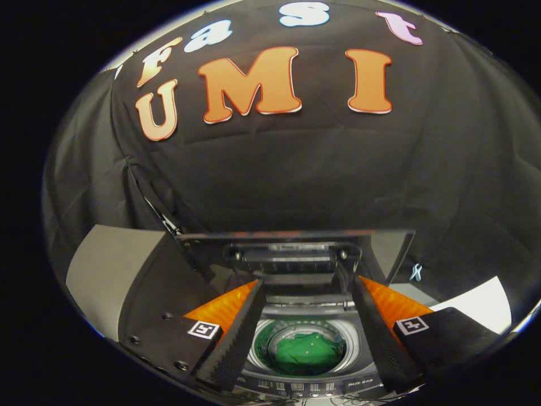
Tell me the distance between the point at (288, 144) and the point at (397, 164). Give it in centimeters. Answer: approx. 47.8 cm
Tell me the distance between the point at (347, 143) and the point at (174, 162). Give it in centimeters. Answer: approx. 84.7 cm
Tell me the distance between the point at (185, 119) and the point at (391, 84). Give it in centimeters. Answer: approx. 89.0 cm
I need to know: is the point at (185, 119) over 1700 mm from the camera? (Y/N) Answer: N
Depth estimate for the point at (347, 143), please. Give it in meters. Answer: approx. 0.635 m
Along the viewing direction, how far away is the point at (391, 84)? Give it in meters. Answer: approx. 0.433 m
